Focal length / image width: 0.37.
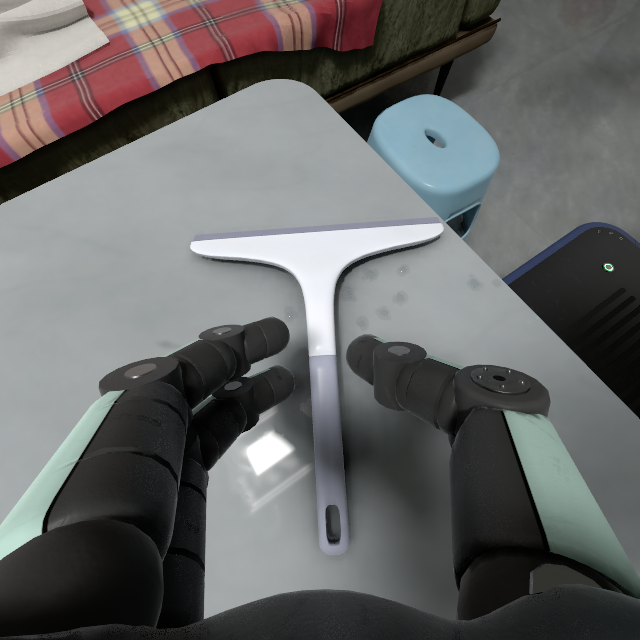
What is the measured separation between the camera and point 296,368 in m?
0.228

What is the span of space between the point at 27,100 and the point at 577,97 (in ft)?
5.736

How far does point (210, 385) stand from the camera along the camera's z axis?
103mm

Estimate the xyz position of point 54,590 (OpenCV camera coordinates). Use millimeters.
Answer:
(-32, 33, 32)

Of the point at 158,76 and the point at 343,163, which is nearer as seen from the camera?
the point at 343,163

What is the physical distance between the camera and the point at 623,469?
196mm

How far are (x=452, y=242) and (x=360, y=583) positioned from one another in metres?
0.290

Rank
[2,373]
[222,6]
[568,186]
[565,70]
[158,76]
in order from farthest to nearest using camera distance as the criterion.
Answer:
[565,70], [568,186], [222,6], [158,76], [2,373]

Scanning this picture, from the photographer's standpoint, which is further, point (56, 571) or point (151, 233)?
point (151, 233)

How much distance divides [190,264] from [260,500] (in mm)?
221

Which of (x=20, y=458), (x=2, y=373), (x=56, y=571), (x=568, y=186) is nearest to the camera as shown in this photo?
(x=56, y=571)

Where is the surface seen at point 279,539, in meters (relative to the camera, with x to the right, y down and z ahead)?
(-0.030, 0.160, 0.191)

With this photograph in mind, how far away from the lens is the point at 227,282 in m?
0.256

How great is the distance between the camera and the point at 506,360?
8.78 inches

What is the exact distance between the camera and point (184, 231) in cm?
27.6

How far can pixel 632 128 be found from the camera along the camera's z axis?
98.7cm

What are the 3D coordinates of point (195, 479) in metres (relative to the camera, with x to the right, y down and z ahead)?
(-0.041, 0.053, 0.087)

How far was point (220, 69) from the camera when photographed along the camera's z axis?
1.831 feet

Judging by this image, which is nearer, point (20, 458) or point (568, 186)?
point (20, 458)

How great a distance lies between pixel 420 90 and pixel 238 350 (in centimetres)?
145.2

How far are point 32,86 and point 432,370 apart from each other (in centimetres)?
87.8

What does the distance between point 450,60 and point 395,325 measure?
3.550 ft

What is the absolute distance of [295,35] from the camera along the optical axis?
0.563 metres
